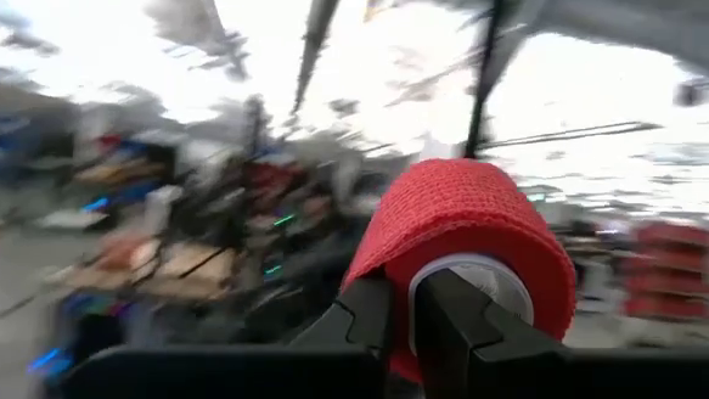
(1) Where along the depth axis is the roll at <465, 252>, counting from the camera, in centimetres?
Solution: 8.7 cm
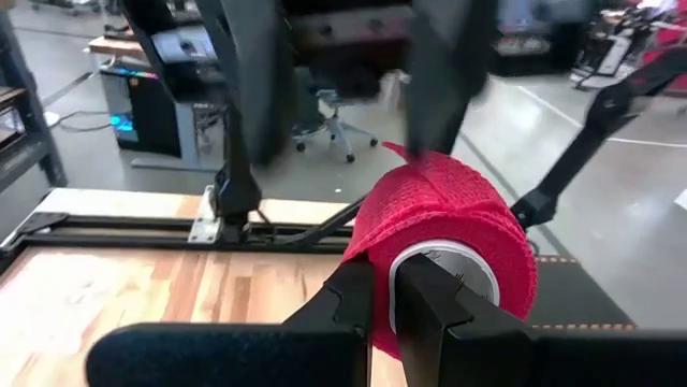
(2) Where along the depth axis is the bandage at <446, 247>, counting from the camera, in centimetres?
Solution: 8.6 cm
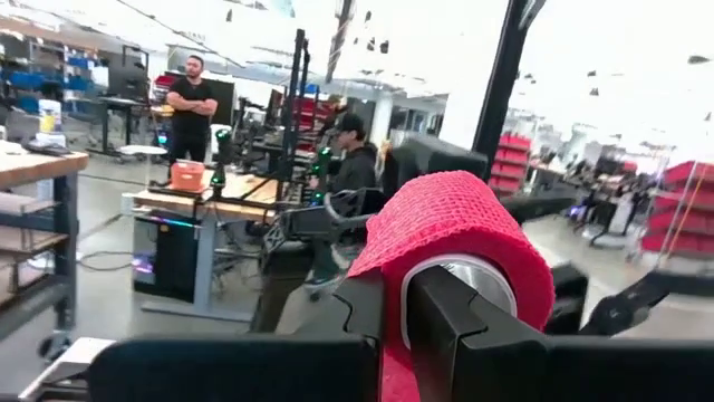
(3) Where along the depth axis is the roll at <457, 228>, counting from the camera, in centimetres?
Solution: 8.5 cm
